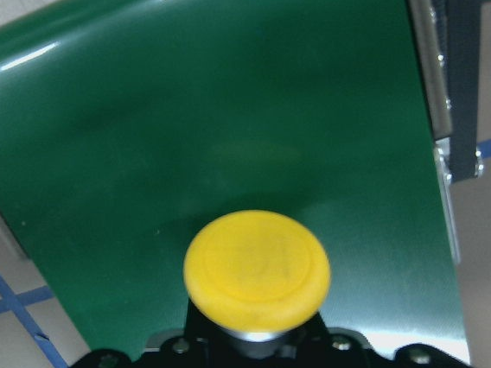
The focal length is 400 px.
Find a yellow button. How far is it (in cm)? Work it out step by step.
Pixel: (258, 268)
Edges: (184, 271), (329, 271)
Apparent size = 329 - 184 = 145 px
Physical size ≈ 4.6 cm
Distance = focal length · physical size / apparent size = 400 · 4.6 / 145 = 12.7 cm
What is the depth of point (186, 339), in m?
0.116
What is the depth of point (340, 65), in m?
0.121
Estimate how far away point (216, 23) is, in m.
0.118
